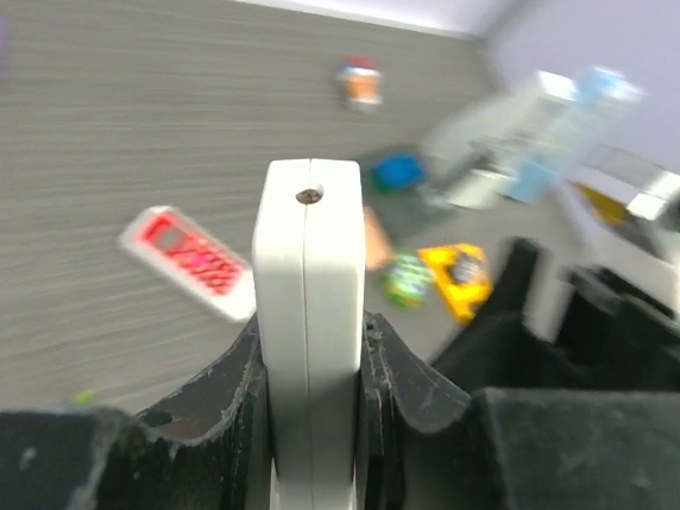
Is it the case that the spot at 453,367 is closer to the camera than the spot at 54,109? Yes.
Is it the case that the spot at 146,369 is closer to the camera than the spot at 171,175? Yes.
Is it the case that the spot at 178,209 is closer to the camera than the spot at 404,316? Yes.
Say the depth of the spot at 183,231. No need to be exact. 0.49 meters.
